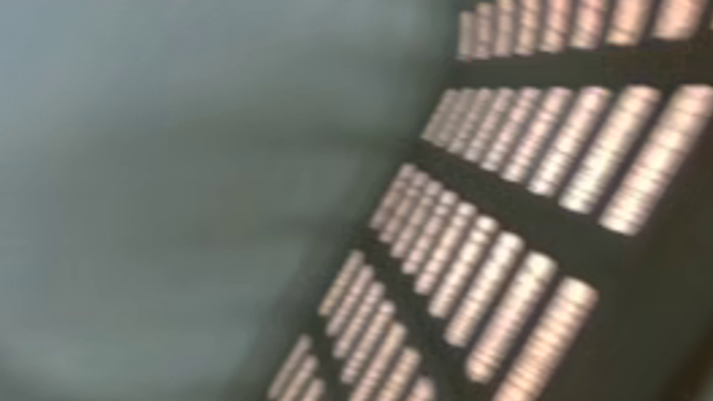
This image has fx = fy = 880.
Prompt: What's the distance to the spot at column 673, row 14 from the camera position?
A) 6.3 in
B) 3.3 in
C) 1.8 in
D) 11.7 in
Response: A) 6.3 in

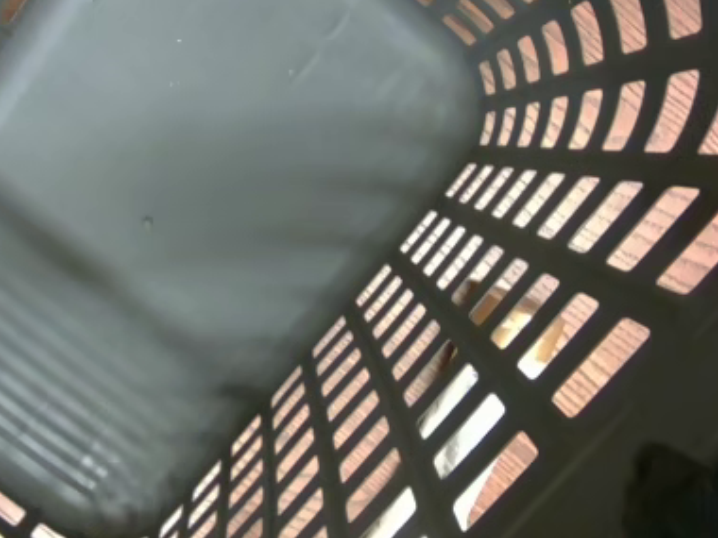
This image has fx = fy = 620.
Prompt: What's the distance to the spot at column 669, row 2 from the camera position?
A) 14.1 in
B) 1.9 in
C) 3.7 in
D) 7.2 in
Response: D) 7.2 in

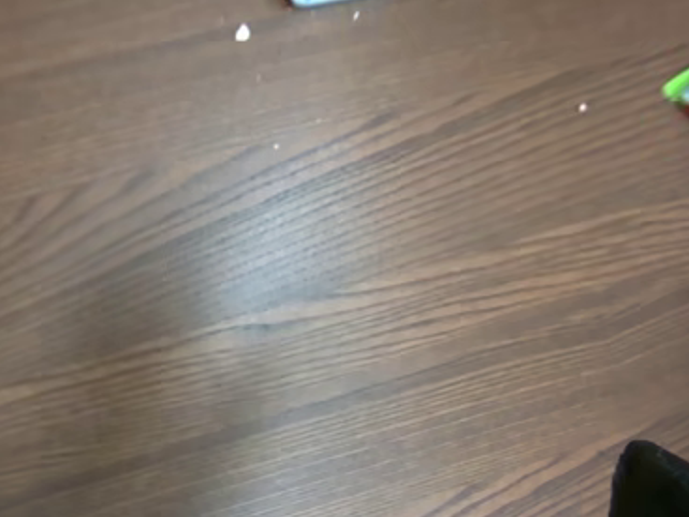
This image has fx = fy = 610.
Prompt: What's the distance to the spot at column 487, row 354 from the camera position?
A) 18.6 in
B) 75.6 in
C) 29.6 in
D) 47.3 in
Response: A) 18.6 in

